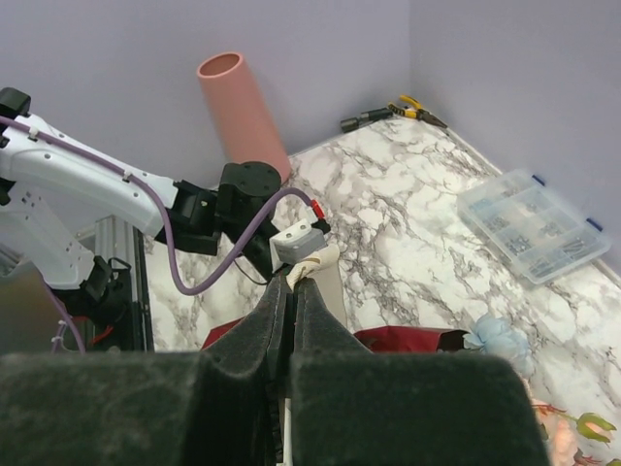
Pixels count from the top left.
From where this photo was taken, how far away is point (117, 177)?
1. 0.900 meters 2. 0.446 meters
2
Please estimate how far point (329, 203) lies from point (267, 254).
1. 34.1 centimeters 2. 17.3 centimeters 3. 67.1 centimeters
1
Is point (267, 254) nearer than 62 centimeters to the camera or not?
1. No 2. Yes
2
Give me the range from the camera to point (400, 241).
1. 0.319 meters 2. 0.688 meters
2
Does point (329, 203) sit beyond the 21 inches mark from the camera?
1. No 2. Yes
2
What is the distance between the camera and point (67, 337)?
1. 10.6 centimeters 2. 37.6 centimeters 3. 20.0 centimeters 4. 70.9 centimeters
4
